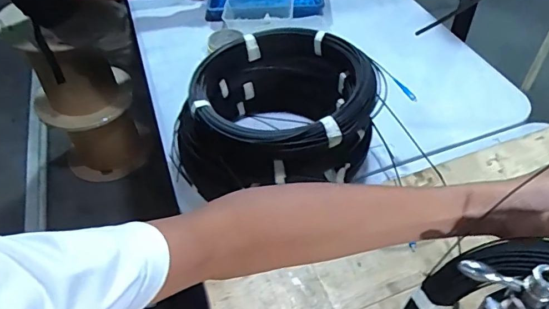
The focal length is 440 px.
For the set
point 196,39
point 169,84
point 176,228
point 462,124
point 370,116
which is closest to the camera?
point 176,228

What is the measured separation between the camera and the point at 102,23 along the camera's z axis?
1.365 m

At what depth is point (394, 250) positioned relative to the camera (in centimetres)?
66.4

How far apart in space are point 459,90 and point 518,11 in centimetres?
94.5

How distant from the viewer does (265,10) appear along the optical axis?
118.9 cm

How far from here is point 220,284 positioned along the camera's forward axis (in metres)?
0.649

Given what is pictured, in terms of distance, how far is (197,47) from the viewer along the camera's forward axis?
120.0cm

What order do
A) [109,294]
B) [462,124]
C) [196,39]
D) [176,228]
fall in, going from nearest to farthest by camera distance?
[109,294], [176,228], [462,124], [196,39]

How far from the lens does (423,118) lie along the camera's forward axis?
35.19 inches

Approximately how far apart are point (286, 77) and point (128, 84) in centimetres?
107.2

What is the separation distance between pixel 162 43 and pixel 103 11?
23.0 centimetres

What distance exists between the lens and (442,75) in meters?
1.012

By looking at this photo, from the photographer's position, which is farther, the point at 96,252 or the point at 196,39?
the point at 196,39

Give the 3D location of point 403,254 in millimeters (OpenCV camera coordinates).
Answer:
(198, 152, 654)

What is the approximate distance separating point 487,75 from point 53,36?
4.207ft

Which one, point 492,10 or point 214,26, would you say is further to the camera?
point 492,10

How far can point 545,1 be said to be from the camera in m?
1.574

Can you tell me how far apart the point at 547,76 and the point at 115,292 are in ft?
3.461

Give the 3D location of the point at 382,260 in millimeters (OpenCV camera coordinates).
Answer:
(165, 161, 653)

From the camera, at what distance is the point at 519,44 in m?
1.723

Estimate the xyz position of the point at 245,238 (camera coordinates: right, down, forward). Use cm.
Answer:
(-2.4, 7.0, 36.4)

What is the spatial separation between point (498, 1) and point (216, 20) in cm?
109.1

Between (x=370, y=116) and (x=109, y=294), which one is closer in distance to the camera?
(x=109, y=294)
